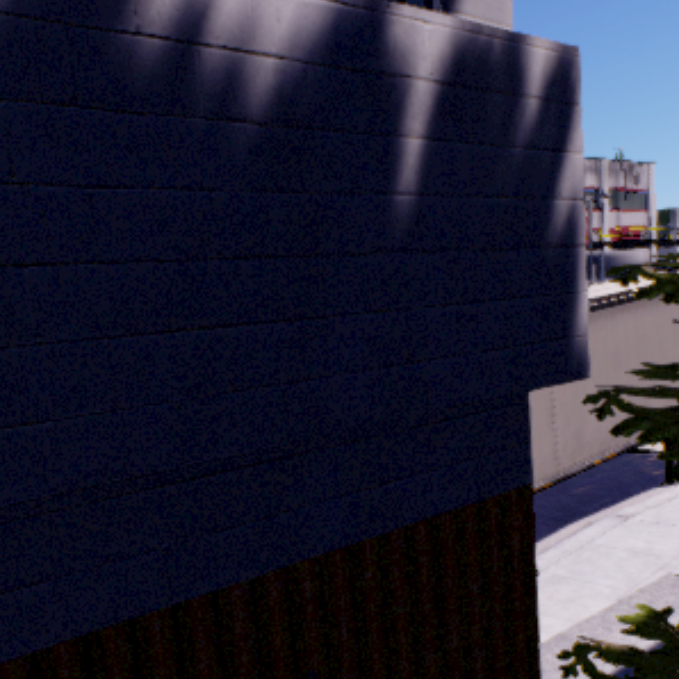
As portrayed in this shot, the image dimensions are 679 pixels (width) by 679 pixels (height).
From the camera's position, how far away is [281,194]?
98.0 inches

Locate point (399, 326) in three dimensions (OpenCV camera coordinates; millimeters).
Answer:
(215, -31, 2851)

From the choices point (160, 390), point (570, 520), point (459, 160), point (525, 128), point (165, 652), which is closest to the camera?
point (160, 390)

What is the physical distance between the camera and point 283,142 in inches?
98.7

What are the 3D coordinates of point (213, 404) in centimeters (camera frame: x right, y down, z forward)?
(-40, 21, 226)

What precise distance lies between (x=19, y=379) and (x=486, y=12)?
2732 mm

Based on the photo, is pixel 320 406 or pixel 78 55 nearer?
pixel 78 55

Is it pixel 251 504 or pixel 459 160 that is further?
pixel 459 160

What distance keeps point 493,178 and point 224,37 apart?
53.2 inches

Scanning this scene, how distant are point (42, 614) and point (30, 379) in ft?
2.44

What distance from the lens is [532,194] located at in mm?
3446

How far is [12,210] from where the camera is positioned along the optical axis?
1873 millimetres

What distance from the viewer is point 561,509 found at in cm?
1425

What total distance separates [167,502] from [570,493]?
1435cm

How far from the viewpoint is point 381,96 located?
9.29 feet

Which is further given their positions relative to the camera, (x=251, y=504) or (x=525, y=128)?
(x=525, y=128)

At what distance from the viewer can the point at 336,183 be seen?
2660mm

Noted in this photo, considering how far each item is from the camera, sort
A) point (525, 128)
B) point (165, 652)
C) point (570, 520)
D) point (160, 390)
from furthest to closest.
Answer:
point (570, 520)
point (525, 128)
point (165, 652)
point (160, 390)

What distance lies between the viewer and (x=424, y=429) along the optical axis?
323cm

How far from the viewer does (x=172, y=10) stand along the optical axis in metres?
2.25

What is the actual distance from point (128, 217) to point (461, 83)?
5.29 feet

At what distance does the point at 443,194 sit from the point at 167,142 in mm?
1229

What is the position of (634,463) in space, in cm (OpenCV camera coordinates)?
(675, 300, 1778)
